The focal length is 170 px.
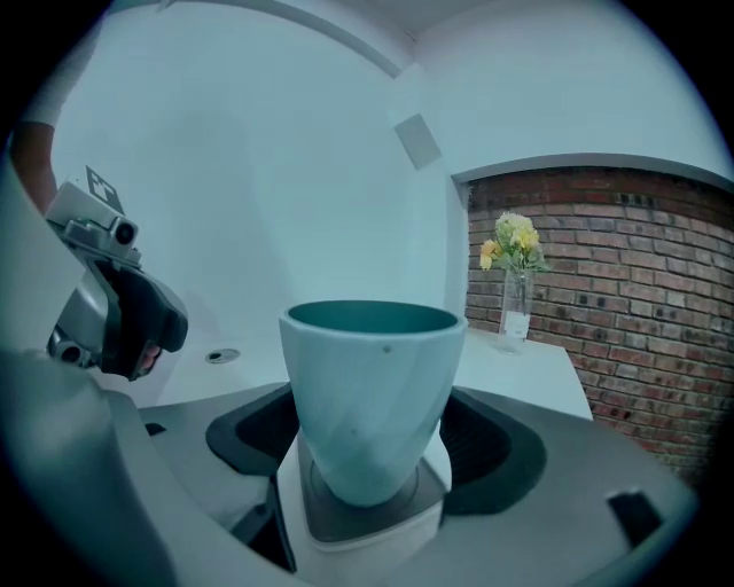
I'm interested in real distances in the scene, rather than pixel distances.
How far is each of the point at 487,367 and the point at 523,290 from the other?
199 mm

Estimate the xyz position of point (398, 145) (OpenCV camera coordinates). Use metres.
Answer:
(0.140, -0.675, 0.618)

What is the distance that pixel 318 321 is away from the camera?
0.292 feet

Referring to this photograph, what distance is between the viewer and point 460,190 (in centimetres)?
68.7

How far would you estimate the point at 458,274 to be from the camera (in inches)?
28.47

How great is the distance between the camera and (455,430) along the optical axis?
6.1 cm

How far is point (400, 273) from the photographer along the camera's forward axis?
706mm

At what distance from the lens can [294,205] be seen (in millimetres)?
423

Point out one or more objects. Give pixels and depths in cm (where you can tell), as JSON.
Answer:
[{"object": "square coaster", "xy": [364, 517]}, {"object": "teal cup", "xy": [374, 384], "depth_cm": 4.6}]

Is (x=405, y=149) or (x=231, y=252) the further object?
(x=405, y=149)

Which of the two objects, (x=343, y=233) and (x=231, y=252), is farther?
(x=343, y=233)

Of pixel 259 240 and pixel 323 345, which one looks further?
pixel 259 240

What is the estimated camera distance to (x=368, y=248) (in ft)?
1.951

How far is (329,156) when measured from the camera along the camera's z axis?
45.4cm

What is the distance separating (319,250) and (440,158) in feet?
2.191

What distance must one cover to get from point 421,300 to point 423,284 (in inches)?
2.78

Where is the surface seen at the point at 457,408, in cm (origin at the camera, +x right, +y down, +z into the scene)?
(3.9, 4.9, 6.2)

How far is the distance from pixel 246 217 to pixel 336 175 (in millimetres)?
304
